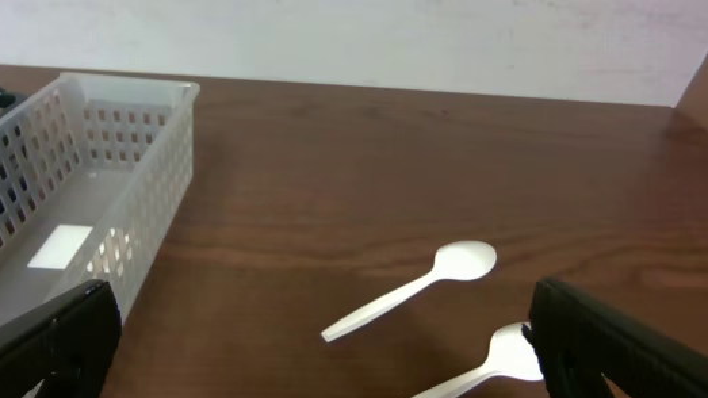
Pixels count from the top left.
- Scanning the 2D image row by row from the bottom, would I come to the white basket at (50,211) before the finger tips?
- No
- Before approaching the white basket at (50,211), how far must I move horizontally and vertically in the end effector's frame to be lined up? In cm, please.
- 21.7 cm left / 11.8 cm down
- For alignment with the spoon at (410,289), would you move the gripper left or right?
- Right
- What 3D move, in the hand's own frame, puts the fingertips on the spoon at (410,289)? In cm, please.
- 6.7 cm right / 14.8 cm down / 17.6 cm forward
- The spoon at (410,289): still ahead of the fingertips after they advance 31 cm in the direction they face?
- No
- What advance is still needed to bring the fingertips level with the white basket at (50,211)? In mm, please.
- 230 mm
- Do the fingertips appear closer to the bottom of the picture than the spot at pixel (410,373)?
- No
